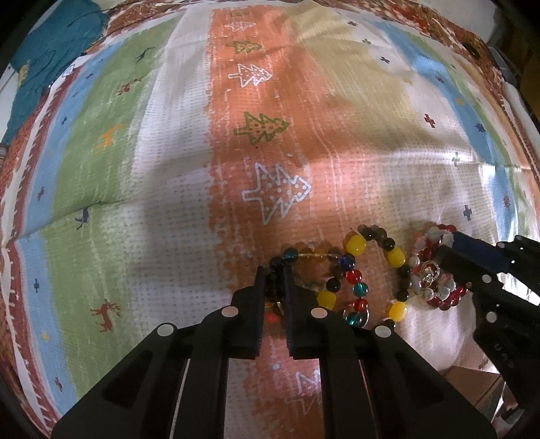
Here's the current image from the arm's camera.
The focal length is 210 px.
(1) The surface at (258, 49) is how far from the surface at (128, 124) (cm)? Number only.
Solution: 16.3
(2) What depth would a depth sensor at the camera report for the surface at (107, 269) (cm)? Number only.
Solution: 10.8
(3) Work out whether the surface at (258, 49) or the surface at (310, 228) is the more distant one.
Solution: surface at (258, 49)
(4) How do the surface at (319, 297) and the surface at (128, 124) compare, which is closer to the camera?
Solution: surface at (319, 297)
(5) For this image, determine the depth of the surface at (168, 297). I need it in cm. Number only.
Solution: 11.0
